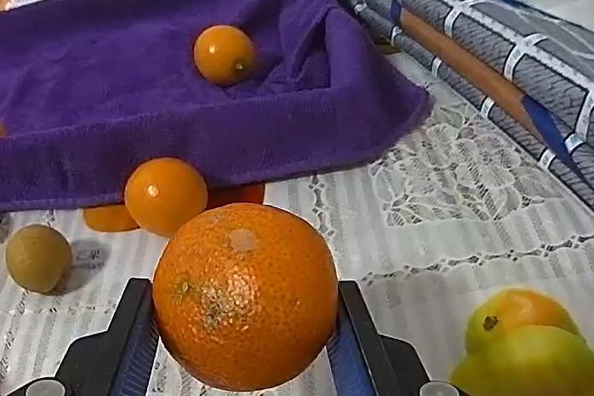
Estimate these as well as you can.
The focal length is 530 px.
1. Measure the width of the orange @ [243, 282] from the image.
1.5in
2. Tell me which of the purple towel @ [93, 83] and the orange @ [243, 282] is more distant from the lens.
the purple towel
